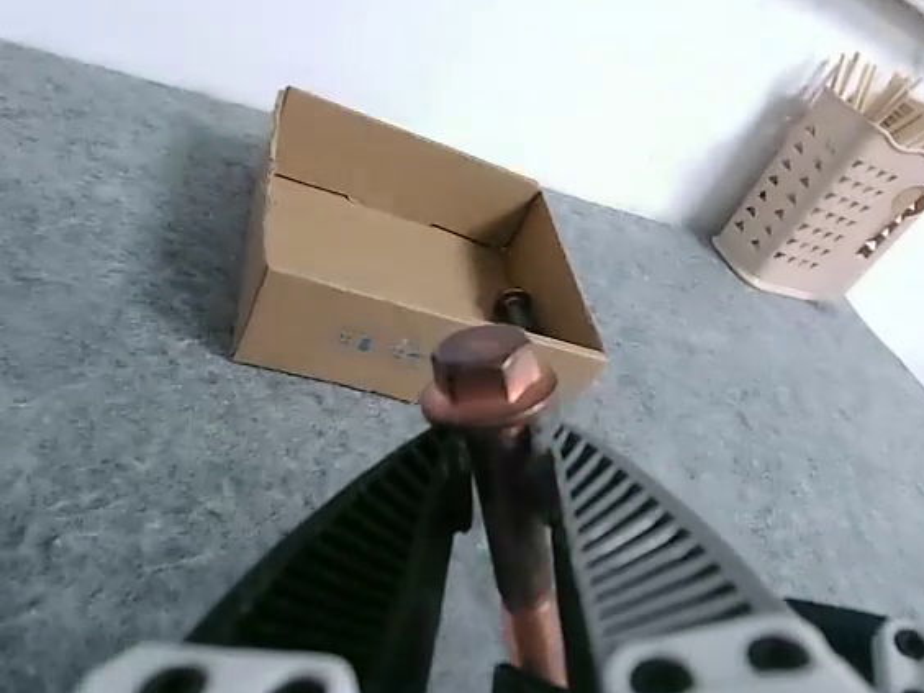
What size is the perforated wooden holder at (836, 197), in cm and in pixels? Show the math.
Real size ≈ 15.6 cm
Edges: (776, 292), (887, 134)
Size in pixels = √((887 − 776)² + (292 − 134)²) = 193 px
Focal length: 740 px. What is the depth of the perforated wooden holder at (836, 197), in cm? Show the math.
Depth = focal length × real size ÷ size in pixels = 740 × 15.6 ÷ 193 = 59.8 cm
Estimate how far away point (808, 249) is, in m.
0.65
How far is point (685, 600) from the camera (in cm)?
8.5
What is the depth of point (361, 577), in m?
0.09
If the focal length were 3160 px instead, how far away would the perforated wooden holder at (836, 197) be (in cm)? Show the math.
Depth = focal length × real size ÷ size in pixels = 3160 × 15.6 ÷ 193 = 255.4 cm
